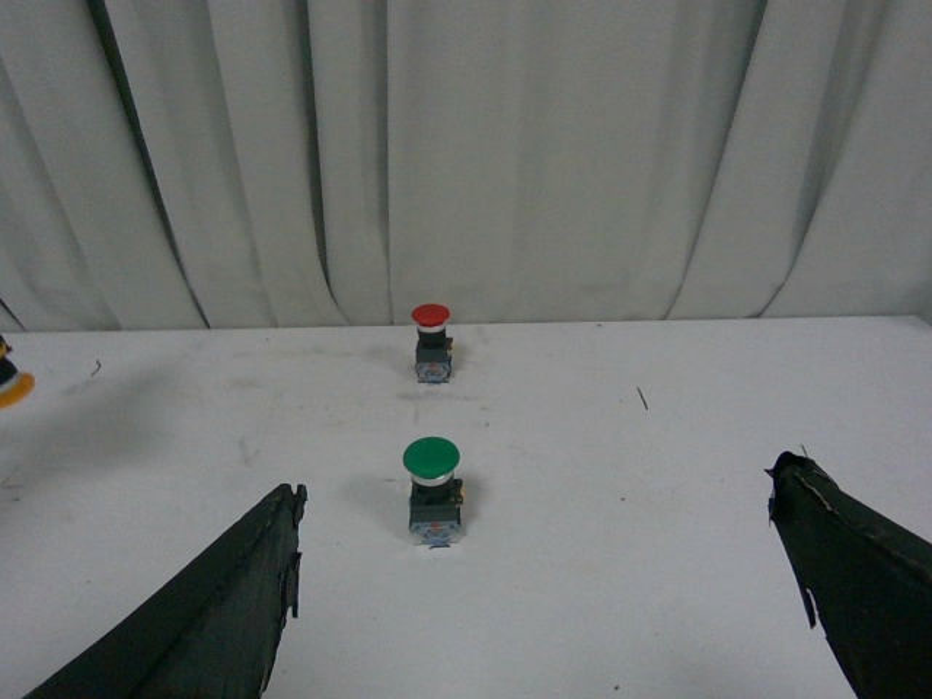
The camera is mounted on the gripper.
Q: Is the gap between the fingertips and the green-capped button at <433, 497> smaller than 9 inches? Answer in JSON.
A: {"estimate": false}
